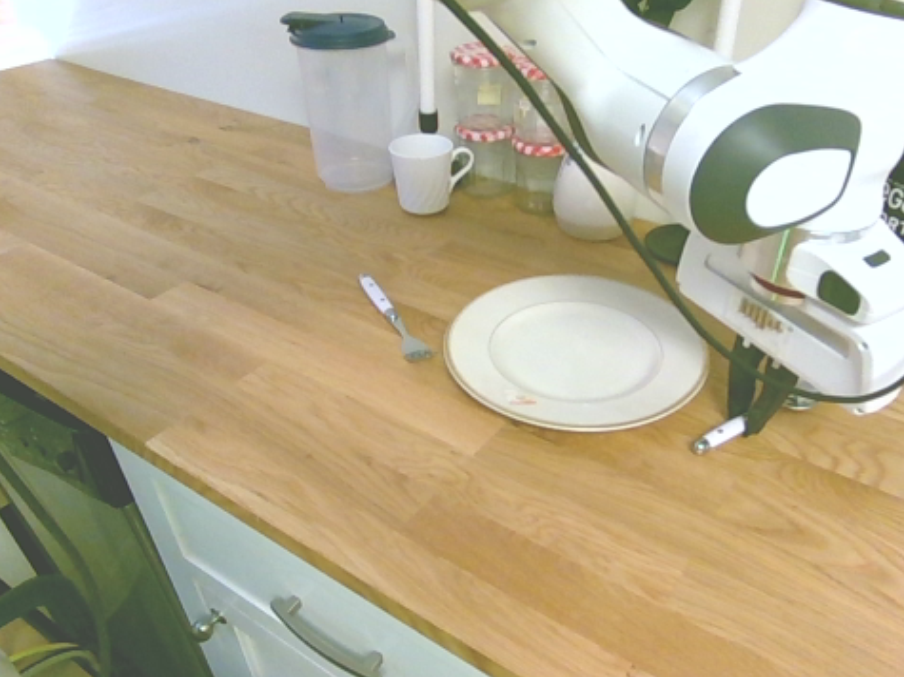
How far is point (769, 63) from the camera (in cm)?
40.7
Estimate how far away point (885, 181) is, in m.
0.47
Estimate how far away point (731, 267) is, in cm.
57.8
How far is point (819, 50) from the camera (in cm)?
40.2
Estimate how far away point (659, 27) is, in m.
0.47
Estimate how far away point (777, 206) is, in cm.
41.4
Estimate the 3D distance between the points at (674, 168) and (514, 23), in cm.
12.0
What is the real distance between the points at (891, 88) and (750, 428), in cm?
29.9
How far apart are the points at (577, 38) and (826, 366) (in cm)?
28.2
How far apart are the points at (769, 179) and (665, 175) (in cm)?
5.8
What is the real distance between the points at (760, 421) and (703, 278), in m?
0.13
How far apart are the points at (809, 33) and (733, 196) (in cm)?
10.1
